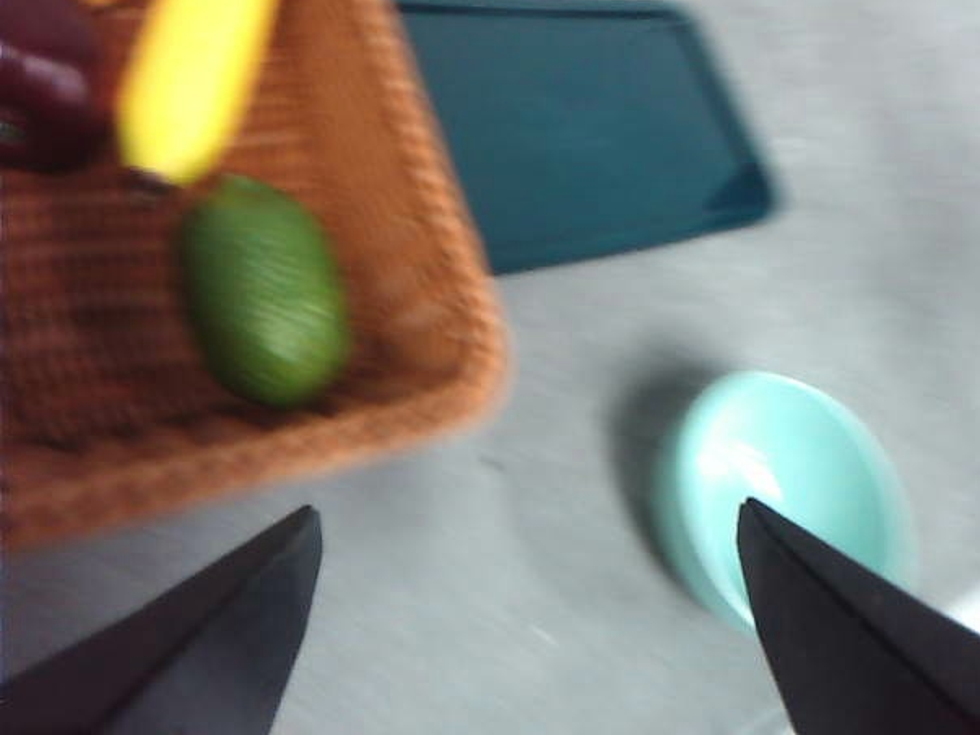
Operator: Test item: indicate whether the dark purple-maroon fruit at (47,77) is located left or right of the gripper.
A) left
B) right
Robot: A
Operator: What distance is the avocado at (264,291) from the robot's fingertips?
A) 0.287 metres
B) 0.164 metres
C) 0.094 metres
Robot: B
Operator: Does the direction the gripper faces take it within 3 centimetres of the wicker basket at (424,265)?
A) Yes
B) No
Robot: B
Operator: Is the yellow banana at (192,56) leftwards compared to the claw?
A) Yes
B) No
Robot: A
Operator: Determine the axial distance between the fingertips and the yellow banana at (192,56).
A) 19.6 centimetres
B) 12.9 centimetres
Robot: A
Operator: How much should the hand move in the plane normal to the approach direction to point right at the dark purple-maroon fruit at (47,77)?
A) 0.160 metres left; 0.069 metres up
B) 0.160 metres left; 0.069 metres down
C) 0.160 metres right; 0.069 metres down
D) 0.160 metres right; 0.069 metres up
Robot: A
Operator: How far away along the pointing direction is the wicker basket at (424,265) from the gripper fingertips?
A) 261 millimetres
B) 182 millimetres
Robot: B
